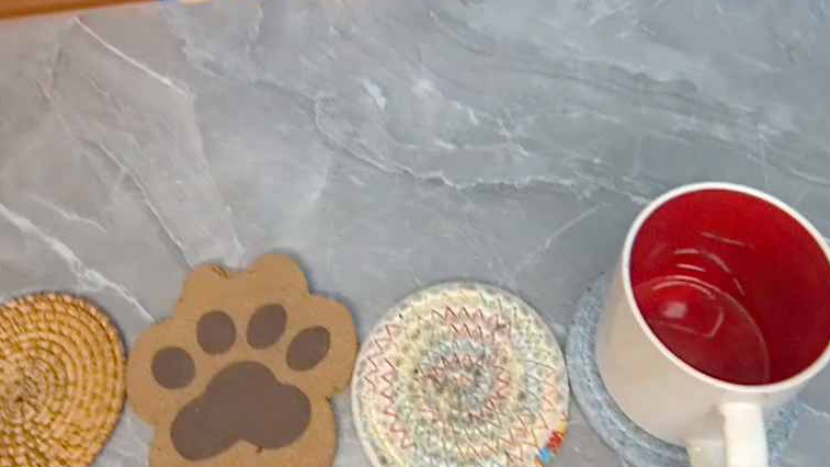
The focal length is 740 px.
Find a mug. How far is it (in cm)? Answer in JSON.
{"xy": [725, 299], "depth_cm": 35.7}
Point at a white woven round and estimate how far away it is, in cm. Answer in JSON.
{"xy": [462, 377], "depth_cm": 36.1}
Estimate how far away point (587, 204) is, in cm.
41.2
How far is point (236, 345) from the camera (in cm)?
37.9
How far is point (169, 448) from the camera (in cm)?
35.4
